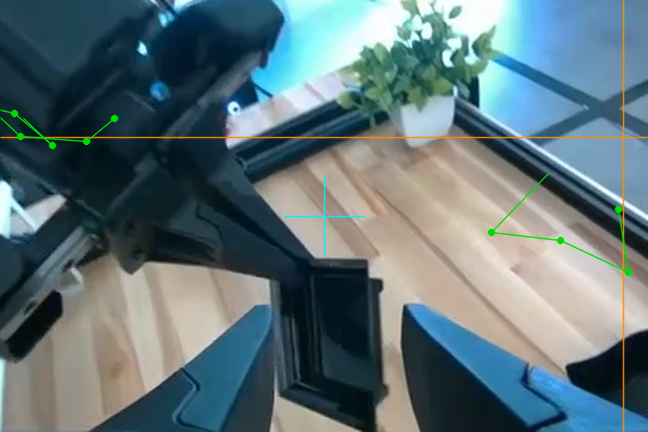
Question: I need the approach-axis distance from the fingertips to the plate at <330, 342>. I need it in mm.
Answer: About 83 mm.

